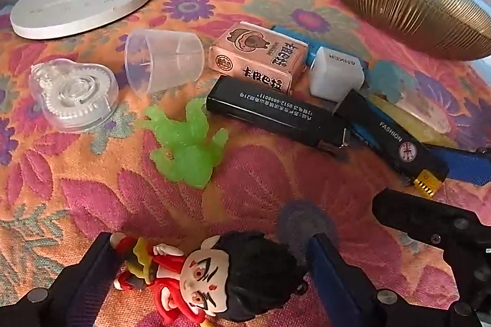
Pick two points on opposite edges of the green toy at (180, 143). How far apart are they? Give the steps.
Actual span: about 3.2 cm
Edge pixels: (154, 162), (208, 125)
Span in pixels = sqrt((208 - 154)^2 + (162 - 125)^2) = 65 px
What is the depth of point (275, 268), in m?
0.09
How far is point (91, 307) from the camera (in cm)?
8.0
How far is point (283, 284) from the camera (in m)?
0.09
